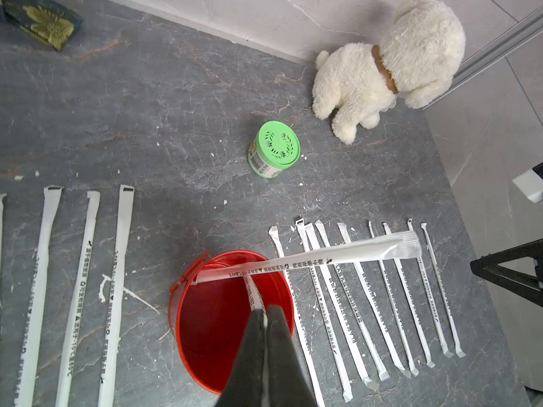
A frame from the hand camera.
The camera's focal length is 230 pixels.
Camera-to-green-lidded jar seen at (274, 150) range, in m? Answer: 0.319 metres
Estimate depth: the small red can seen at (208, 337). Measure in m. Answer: 0.252 metres
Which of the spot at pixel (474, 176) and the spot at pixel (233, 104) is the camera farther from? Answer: The spot at pixel (474, 176)
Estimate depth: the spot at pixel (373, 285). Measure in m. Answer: 0.394 metres
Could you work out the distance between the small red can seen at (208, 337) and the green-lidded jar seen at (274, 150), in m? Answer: 0.229 metres
